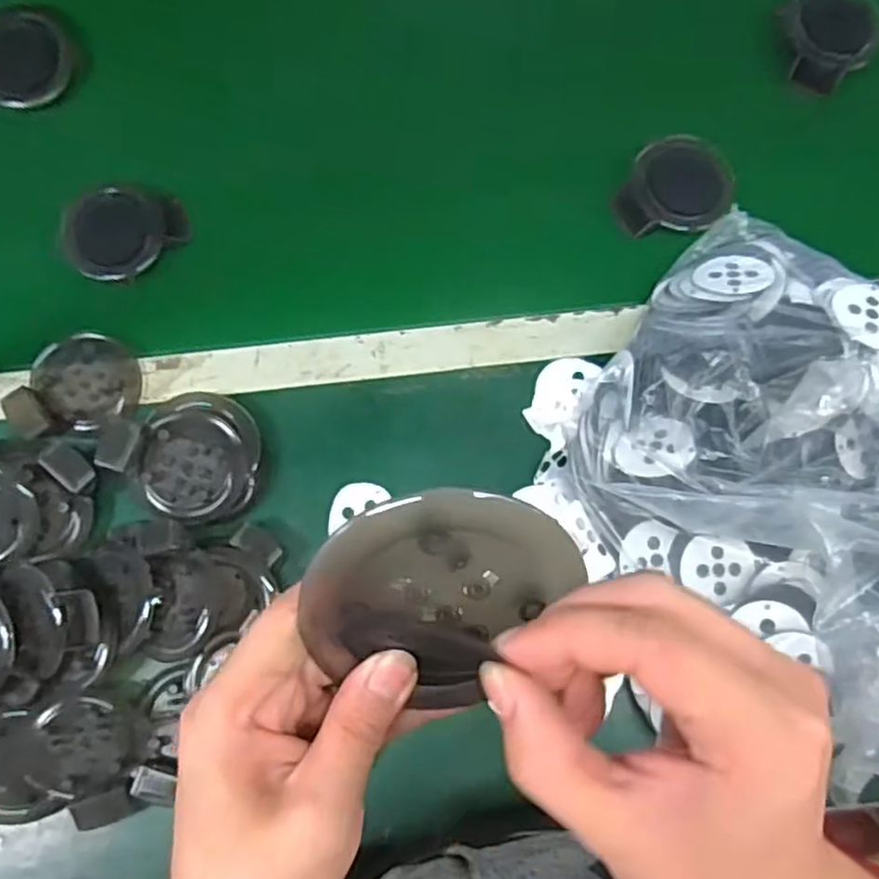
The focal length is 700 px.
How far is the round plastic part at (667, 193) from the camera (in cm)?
61.4
